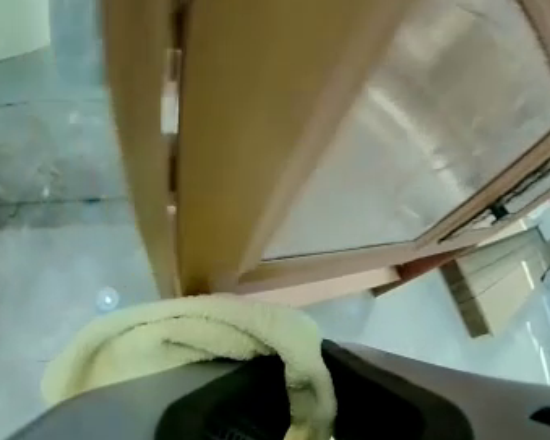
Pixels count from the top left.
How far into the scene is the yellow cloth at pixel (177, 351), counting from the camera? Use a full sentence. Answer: Measured from the camera, the yellow cloth at pixel (177, 351) is 8.2 cm away.
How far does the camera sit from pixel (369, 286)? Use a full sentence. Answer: By my estimate, pixel (369, 286) is 57.5 cm from the camera.
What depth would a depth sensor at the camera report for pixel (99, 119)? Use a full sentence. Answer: Measured from the camera, pixel (99, 119) is 41.9 cm away.
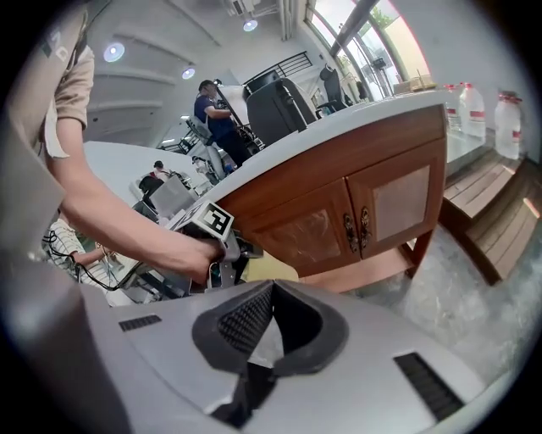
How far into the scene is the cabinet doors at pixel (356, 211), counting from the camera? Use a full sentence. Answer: Measured from the camera, the cabinet doors at pixel (356, 211) are 25.0 cm away.
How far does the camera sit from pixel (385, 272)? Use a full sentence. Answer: By my estimate, pixel (385, 272) is 45.1 cm from the camera.
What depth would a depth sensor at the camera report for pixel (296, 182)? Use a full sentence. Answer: Measured from the camera, pixel (296, 182) is 22.7 cm away.
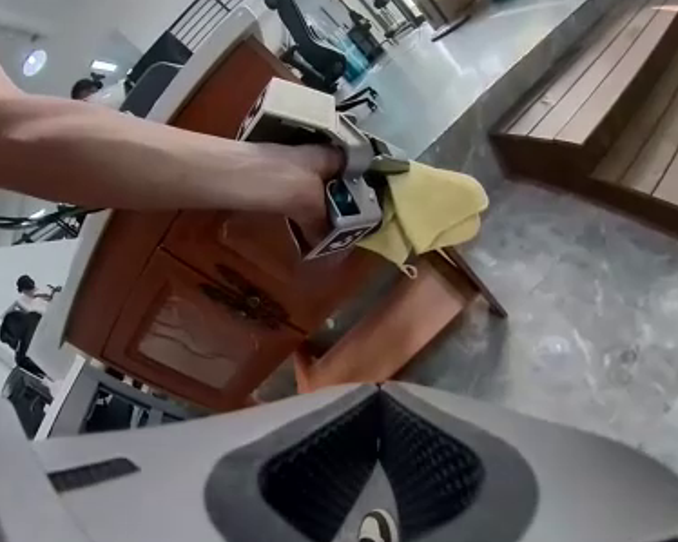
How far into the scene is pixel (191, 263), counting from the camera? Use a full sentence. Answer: Measured from the camera, pixel (191, 263) is 38.6 cm away.
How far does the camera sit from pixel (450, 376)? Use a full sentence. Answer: By my estimate, pixel (450, 376) is 65.3 cm from the camera.
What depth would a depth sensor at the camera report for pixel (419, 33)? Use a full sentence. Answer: Measured from the camera, pixel (419, 33) is 264.5 cm away.
